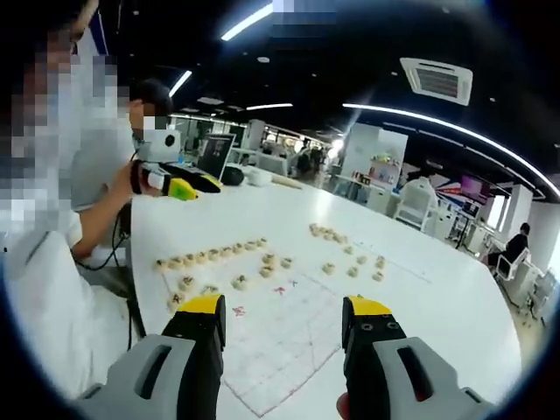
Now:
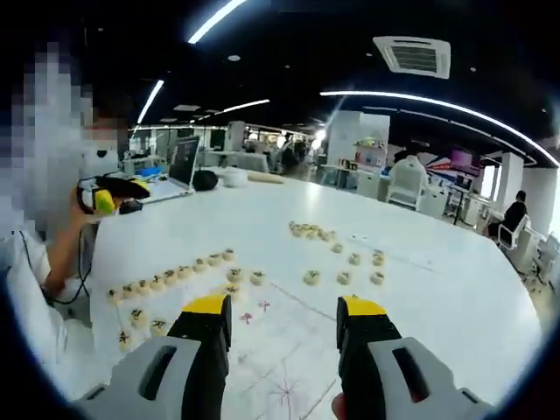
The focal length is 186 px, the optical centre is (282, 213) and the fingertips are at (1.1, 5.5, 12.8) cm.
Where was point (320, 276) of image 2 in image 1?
[334, 268]
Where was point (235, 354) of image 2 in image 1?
[262, 321]
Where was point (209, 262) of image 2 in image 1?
[246, 247]
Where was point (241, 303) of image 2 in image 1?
[275, 279]
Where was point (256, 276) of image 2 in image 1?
[287, 261]
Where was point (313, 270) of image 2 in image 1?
[330, 263]
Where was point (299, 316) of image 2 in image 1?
[319, 294]
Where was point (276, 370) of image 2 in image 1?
[301, 332]
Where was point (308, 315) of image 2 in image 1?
[325, 294]
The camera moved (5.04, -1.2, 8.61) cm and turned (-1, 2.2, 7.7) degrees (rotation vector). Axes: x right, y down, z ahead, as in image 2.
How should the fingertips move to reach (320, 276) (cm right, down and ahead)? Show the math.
Match in image 1: (334, 268)
Lens distortion: small
With the camera's turn undone = (334, 268) rotated by (1, -2.2, -7.7) degrees = (333, 257)
Parallax in y = 257 − 276 = -19 px
Pixels from centre = 257 − 213 = 44 px
Depth = (focal length × move down − pixels from centre × move ahead) ÷ parallax = (186 × (-1.2) − 44 × 8.61) ÷ (-19) = (-223.2 − 378.84) ÷ (-19) = -602.04 ÷ (-19) = 31.7 cm
Right of the camera ≈ 6.8 cm
Down from the camera ≈ 11.2 cm
Offset = (right, down, depth) − fingertips = (6.8, 11.2, 31.7) − (1.1, 5.5, 12.8) = (5.7, 5.7, 18.9) cm
If I closed now, would that point be between the fingertips? no
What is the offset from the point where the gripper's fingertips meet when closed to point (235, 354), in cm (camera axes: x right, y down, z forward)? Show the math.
Match in image 1: (262, 321)
Lens distortion: too large to triangulate
Depth by eye ≈ 16.1 cm
Right of the camera ≈ -5.3 cm
Down from the camera ≈ 16.0 cm
Offset = (right, down, depth) − fingertips = (-5.3, 16.0, 16.1) − (1.1, 5.5, 12.8) = (-6.4, 10.5, 3.3) cm
If I closed now, would that point be between the fingertips? no
